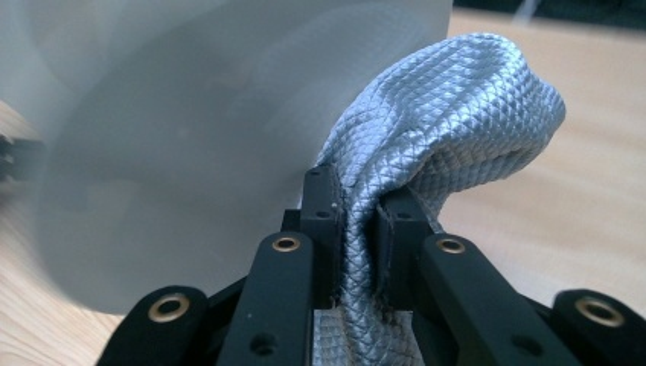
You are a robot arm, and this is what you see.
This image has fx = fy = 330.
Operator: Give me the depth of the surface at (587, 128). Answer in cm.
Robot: 24.4
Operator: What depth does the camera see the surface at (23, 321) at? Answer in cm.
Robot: 21.3
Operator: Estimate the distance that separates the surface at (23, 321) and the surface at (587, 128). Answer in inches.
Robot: 16.2
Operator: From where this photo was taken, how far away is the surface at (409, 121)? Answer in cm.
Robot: 9.1
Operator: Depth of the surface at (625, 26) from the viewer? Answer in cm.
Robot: 131.3
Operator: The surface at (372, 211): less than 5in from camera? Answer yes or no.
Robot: yes
